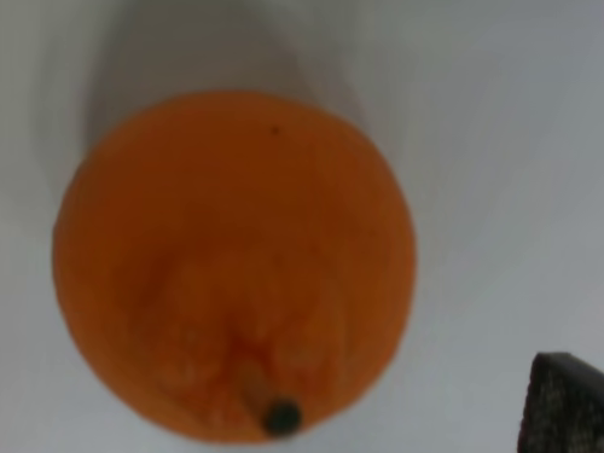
Looking through the camera, the orange seen at x=231, y=254 is about 0.137 m away.
For a straight-on approach to the orange seen at x=231, y=254, shift the end effector 0.002 m to the left and 0.016 m up.
